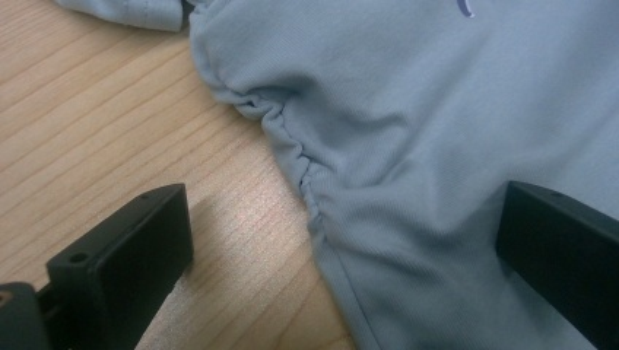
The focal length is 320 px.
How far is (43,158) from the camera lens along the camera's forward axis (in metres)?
0.11

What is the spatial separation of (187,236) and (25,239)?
0.06 meters

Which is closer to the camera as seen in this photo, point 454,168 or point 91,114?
point 454,168

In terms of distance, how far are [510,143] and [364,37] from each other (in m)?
0.05

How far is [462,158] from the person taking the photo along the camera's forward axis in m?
0.09

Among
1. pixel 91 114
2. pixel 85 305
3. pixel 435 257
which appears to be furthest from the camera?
pixel 91 114

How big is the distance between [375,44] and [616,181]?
0.08 meters

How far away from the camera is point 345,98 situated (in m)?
0.09

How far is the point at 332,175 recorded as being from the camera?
0.295 feet

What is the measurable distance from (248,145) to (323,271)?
50 mm

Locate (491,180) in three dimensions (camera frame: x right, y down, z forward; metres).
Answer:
(0.051, 0.001, 0.088)

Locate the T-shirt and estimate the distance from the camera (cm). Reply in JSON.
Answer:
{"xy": [438, 146], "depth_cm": 8.9}

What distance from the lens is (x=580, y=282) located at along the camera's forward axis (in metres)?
0.07

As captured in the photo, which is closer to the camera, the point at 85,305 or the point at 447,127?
the point at 85,305

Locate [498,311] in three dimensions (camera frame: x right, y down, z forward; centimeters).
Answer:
(5.0, 3.6, 8.4)

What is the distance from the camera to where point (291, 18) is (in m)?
0.09

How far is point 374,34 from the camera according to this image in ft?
0.30

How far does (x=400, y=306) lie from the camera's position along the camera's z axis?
0.08 metres
